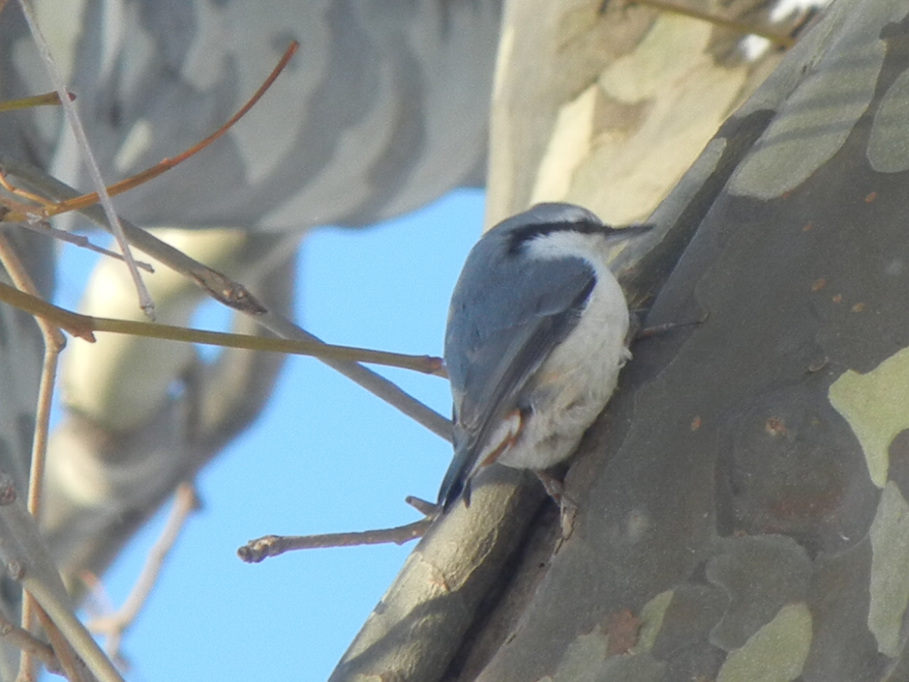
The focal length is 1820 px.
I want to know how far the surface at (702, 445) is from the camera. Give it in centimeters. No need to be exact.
Looks like 59 cm.
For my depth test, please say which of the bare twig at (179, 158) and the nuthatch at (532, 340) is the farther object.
The nuthatch.
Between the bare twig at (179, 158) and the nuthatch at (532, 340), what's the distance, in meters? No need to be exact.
~0.17 m
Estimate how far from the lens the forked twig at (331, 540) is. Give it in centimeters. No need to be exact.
61 cm, roughly.
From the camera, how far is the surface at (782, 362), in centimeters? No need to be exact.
About 59 cm from the camera.
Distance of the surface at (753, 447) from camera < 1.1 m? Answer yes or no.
Yes
